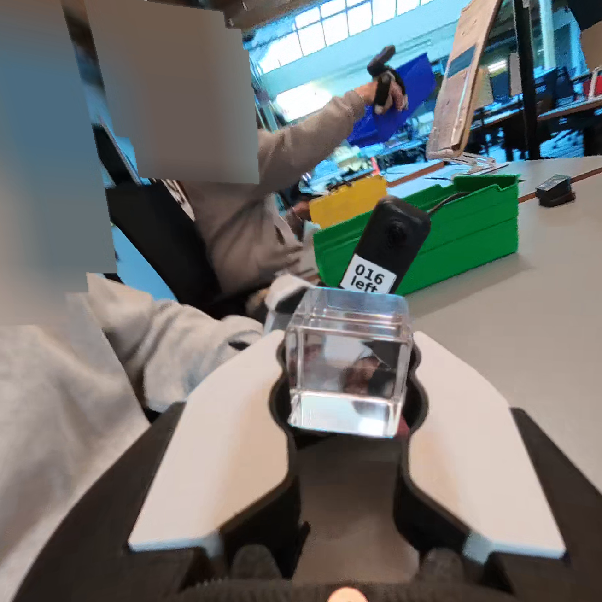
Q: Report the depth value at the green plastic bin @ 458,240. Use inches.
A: 19.8
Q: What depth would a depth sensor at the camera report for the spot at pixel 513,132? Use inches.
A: 154.3
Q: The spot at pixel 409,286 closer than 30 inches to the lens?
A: Yes.
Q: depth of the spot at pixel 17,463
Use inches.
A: 9.8
